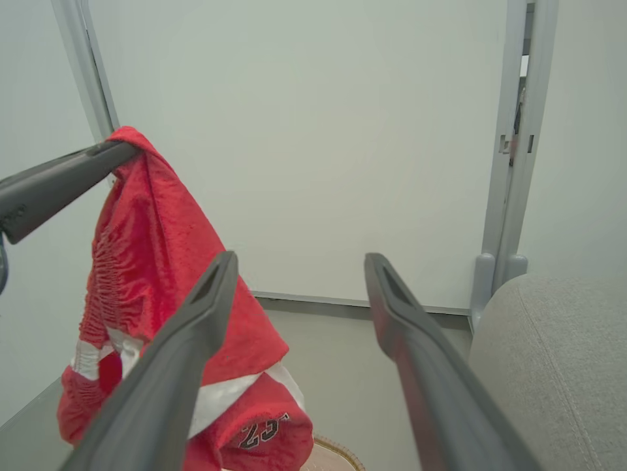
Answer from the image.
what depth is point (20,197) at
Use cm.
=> The camera is 13.5 centimetres from point (20,197).
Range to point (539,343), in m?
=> The depth is 0.374 metres.
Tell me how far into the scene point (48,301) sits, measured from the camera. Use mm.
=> I'd say 657 millimetres.
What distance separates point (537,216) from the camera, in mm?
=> Roughly 705 millimetres from the viewpoint.
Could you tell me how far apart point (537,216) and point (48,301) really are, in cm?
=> I get 108.0 centimetres.
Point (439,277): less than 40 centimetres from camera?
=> nope
